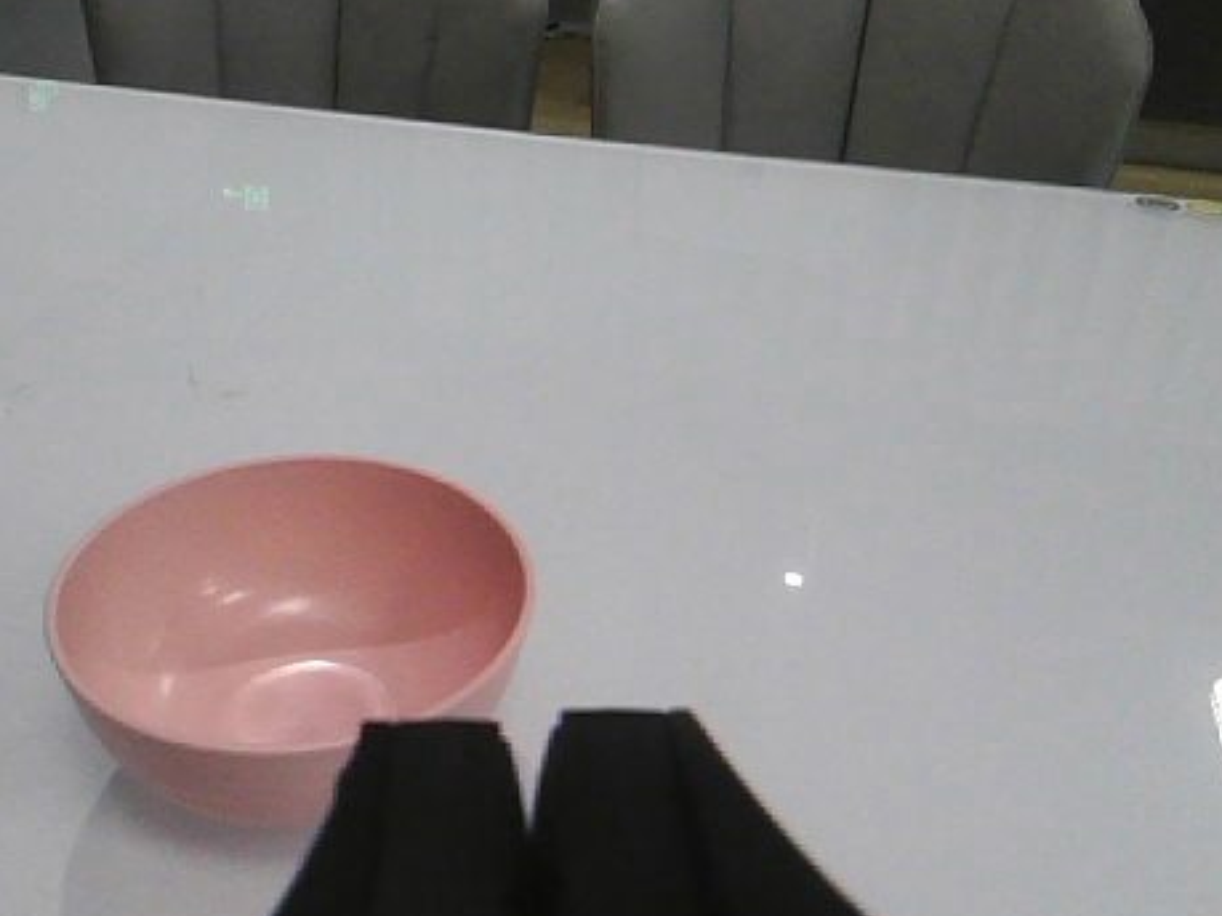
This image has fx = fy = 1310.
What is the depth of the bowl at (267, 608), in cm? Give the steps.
Actual size ≈ 13.3 cm
Edge pixels: (99, 736), (485, 503)
Size in pixels = √((485 − 99)² + (736 − 503)²) = 451 px
Distance from the camera = focal length × actual size / size in pixels = 1310 × 13.3 / 451 = 38.6 cm
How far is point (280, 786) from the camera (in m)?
0.332
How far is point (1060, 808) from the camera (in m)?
0.383
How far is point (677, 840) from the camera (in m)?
0.101
